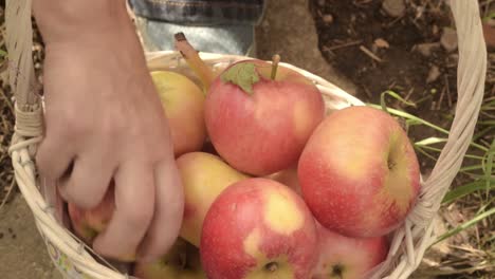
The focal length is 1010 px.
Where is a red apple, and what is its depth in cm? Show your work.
Position in the image: (360, 172)
Endpoints: (351, 107), (367, 236)
Span in the image = sqrt((367 - 351)**2 + (236 - 107)**2) = 130 px
True span ~ 7.5 cm
Depth = focal length * true span / span in the image = 1010 * 7.5 / 130 = 58.3 cm
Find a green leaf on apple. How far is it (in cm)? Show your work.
Position in the image: (241, 76)
Endpoints: (223, 72), (258, 80)
Span in the image = sqrt((258 - 223)**2 + (80 - 72)**2) = 36 px
True span ~ 2.2 cm
Depth = focal length * true span / span in the image = 1010 * 2.2 / 36 = 61.7 cm
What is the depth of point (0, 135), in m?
0.803
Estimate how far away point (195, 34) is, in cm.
82.4
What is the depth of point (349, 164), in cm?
57.8
